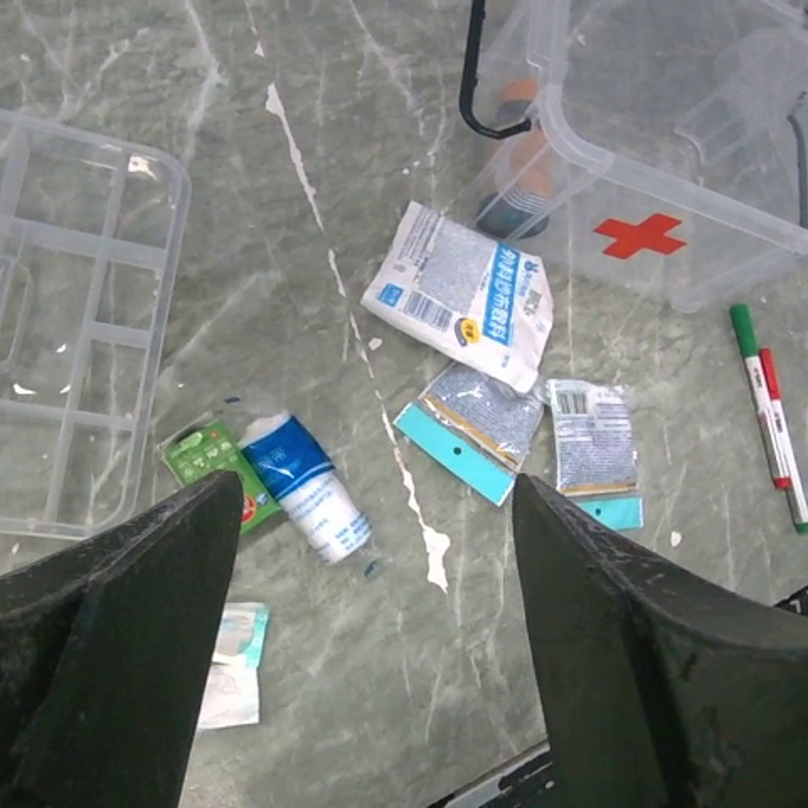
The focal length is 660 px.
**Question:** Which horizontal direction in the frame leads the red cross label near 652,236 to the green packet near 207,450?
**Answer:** Left.

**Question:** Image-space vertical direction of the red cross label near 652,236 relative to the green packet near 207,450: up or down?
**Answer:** Up.

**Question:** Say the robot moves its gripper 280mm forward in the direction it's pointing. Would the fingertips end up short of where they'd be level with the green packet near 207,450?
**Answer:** No.

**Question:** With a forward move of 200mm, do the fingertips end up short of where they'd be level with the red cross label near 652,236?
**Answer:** Yes.

